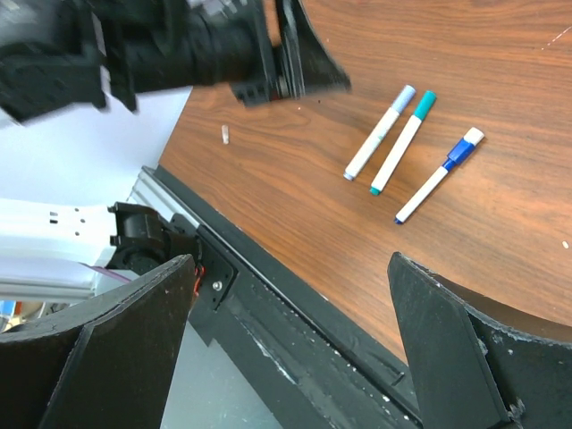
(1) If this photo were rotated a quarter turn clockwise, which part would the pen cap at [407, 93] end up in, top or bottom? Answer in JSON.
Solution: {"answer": "bottom"}
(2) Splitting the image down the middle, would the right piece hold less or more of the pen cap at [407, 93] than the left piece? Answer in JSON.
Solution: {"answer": "more"}
